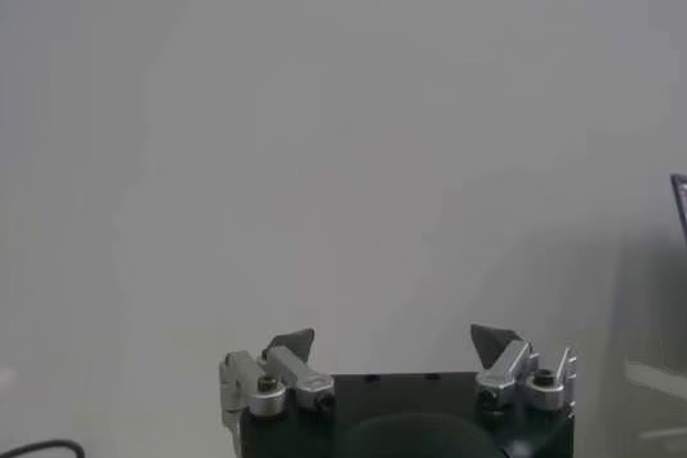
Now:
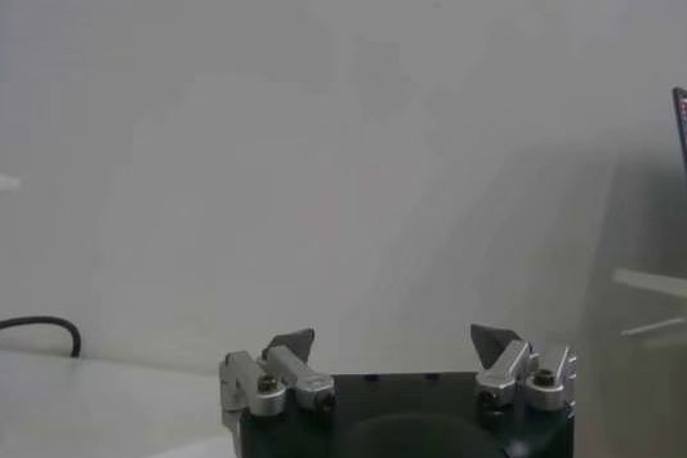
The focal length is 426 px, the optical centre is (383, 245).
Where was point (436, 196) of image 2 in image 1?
[438, 292]
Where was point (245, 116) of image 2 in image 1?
[248, 226]
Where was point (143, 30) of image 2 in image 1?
[153, 151]
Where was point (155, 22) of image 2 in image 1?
[164, 144]
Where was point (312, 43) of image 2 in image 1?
[312, 152]
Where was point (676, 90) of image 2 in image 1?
[674, 177]
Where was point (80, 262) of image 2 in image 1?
[87, 377]
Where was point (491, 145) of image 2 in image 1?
[492, 237]
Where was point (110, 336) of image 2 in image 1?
[114, 451]
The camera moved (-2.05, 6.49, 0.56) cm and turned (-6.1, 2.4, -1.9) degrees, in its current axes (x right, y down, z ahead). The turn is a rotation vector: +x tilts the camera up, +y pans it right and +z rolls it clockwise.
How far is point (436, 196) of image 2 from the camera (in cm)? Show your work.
Match in image 1: (438, 292)
Lens distortion: small
With the camera's turn undone = (438, 292) rotated by (6.1, -2.4, 1.9) degrees = (419, 248)
Disparity in y = 248 − 196 = 52 px
Pixels from centre = 248 − 245 = 3 px
Depth = (focal length × move down − pixels from centre × move ahead) ÷ disparity = (426 × 6.49 − 3 × 0.56) ÷ 52 = (2764.74 − 1.68) ÷ 52 = 2763.06 ÷ 52 = 53.1 cm
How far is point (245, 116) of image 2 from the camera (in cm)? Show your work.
Match in image 1: (248, 226)
Lens distortion: small
With the camera's turn undone = (248, 226) rotated by (6.1, -2.4, 1.9) degrees = (228, 175)
Disparity in y = 175 − 116 = 59 px
Pixels from centre = 175 − 245 = -70 px
Depth = (focal length × move down − pixels from centre × move ahead) ÷ disparity = (426 × 6.49 − (-70) × 0.56) ÷ 59 = (2764.74 − (-39.2)) ÷ 59 = 2803.94 ÷ 59 = 47.5 cm
